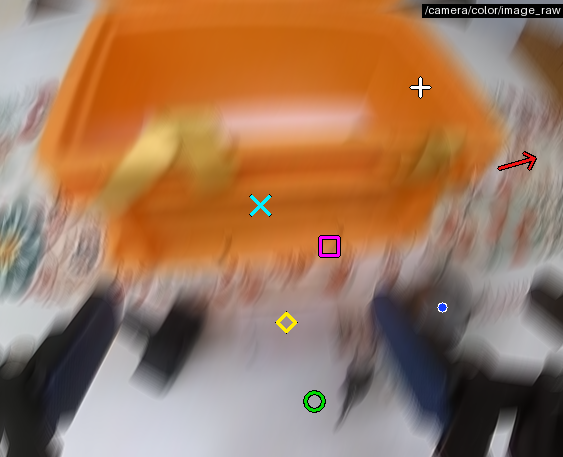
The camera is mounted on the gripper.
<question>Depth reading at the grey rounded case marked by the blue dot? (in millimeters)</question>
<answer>258 millimetres</answer>
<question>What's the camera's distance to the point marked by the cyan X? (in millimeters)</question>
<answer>227 millimetres</answer>
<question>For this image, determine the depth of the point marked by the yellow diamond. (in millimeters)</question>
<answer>250 millimetres</answer>
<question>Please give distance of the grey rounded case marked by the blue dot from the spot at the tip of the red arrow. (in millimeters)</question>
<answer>346 millimetres</answer>
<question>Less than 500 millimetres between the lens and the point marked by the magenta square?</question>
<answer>yes</answer>
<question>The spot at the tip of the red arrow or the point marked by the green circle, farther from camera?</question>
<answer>the spot at the tip of the red arrow</answer>
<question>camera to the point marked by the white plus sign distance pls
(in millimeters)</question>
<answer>260 millimetres</answer>
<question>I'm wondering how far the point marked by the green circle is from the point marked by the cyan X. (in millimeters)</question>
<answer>156 millimetres</answer>
